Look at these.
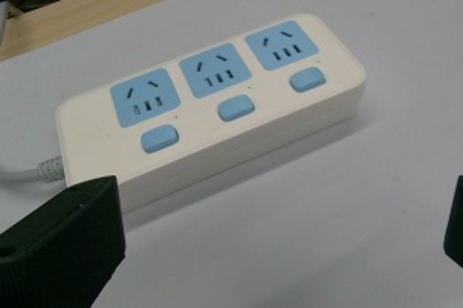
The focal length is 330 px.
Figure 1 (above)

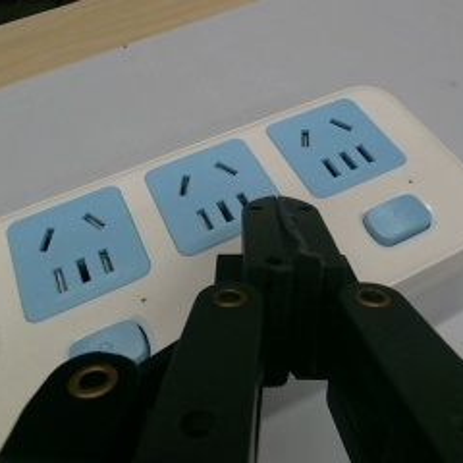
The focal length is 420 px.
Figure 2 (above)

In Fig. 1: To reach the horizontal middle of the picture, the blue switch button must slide right.
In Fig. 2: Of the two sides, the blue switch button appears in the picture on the right.
